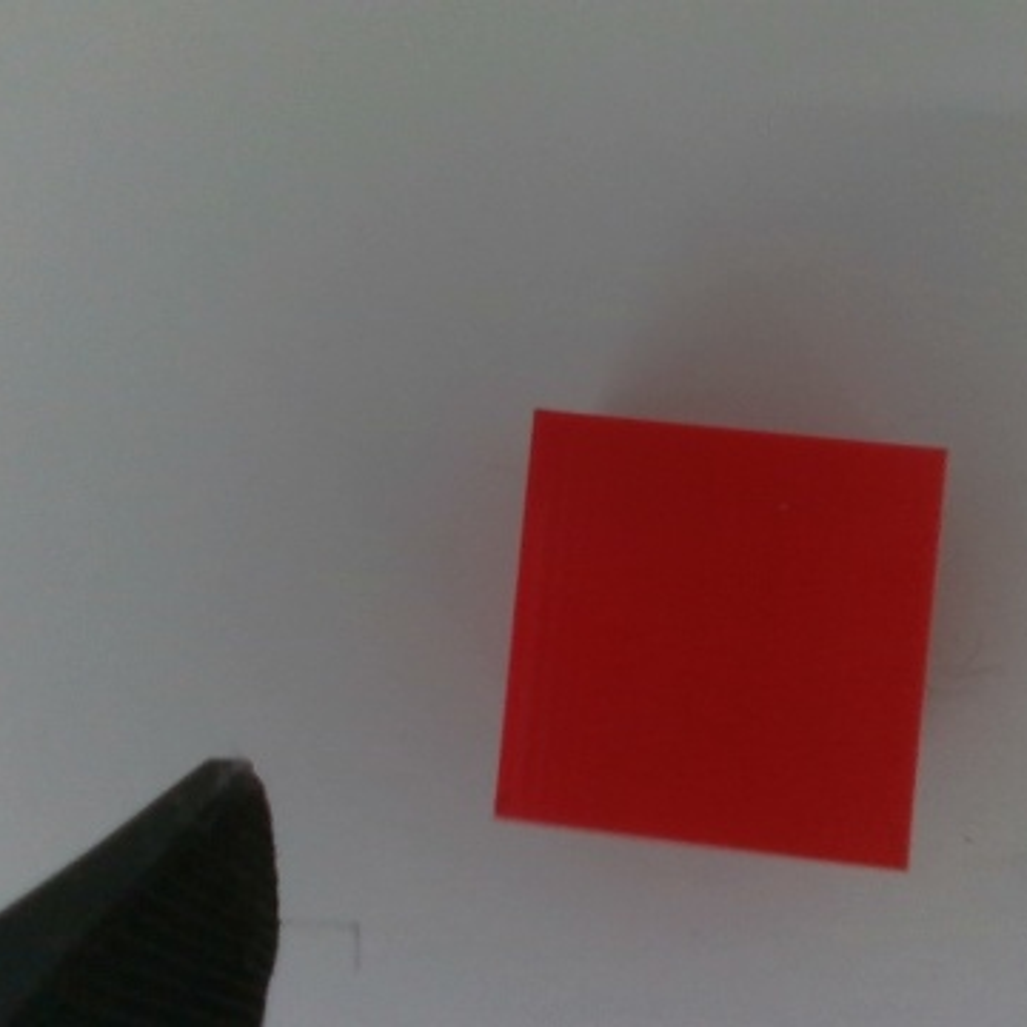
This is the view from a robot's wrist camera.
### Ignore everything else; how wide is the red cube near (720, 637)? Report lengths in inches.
2.0 inches.

